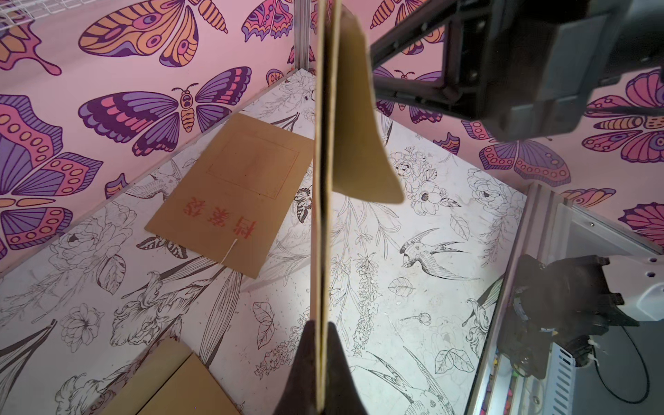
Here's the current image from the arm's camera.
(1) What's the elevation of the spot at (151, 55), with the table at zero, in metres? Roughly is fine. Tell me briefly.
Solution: Relative to the table, the height of the spot at (151, 55) is 0.17m.
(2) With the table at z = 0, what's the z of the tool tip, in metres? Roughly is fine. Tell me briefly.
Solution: The fingertips are 0.33m off the table.
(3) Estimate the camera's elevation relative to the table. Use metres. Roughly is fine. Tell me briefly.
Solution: The lens's height over the table is 0.43m.
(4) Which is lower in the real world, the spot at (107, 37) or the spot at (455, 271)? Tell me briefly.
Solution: Of the spot at (107, 37) and the spot at (455, 271), the spot at (455, 271) is lower.
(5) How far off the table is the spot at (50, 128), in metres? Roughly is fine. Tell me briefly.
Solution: Relative to the table, the height of the spot at (50, 128) is 0.14m.
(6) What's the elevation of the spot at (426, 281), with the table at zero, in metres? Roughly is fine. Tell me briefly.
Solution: Relative to the table, the height of the spot at (426, 281) is 0.00m.
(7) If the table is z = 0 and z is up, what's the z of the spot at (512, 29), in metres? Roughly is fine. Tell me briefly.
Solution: Relative to the table, the height of the spot at (512, 29) is 0.39m.
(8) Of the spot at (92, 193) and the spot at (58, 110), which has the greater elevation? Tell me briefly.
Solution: The one that's higher is the spot at (58, 110).
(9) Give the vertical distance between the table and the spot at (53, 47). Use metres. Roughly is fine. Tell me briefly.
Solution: The spot at (53, 47) is 0.23m above the table.
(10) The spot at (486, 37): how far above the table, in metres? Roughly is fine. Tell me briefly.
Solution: Relative to the table, the height of the spot at (486, 37) is 0.38m.
